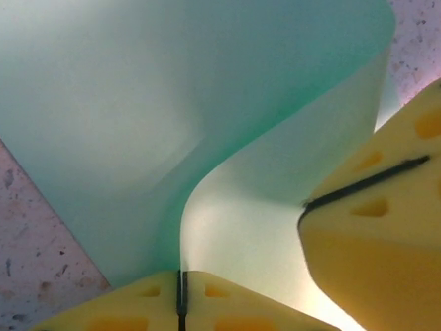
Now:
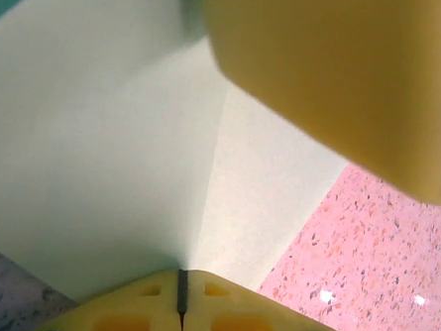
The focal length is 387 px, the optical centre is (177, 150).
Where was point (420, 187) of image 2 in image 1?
out of view
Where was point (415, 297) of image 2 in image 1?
out of view
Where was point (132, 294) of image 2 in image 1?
on the gripper
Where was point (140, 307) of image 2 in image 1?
on the gripper
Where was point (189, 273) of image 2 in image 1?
on the gripper
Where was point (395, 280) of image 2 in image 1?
out of view
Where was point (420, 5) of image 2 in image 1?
out of view
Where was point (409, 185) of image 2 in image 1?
out of view
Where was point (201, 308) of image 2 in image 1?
on the gripper
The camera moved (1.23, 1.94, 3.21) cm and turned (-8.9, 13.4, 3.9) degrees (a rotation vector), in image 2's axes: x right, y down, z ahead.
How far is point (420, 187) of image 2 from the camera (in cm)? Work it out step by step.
Same point in image 1: out of view, so can't triangulate
Depth ≈ 4.5 cm
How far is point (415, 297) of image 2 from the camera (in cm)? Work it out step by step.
Same point in image 1: out of view, so can't triangulate
Depth ≈ 18.9 cm
